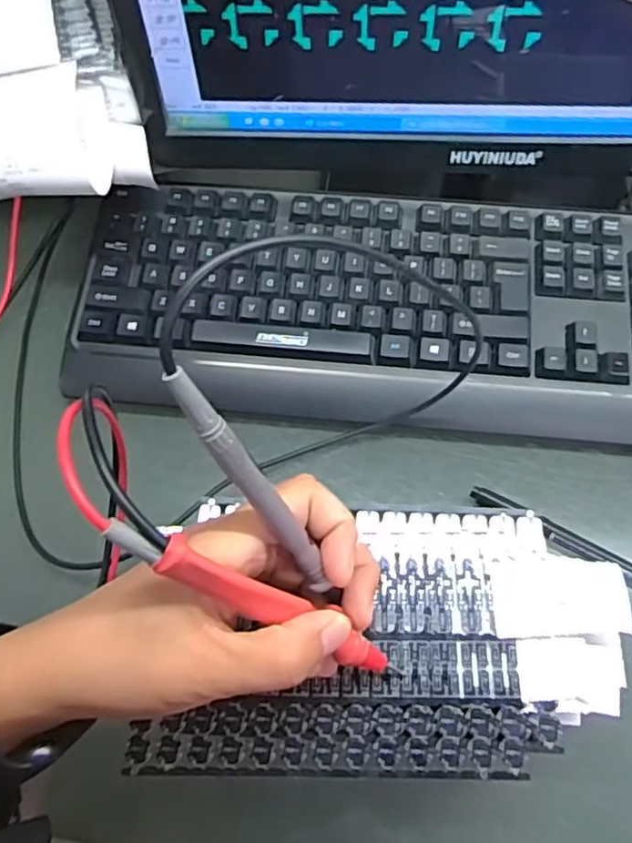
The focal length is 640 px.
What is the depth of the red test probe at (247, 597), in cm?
23.5
